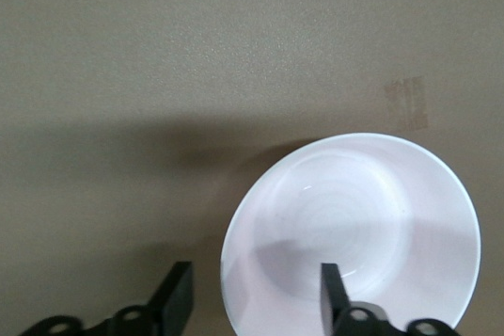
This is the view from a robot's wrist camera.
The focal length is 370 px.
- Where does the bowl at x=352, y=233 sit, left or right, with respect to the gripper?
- right
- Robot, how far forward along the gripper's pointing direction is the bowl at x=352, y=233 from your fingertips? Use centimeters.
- 4.1 cm
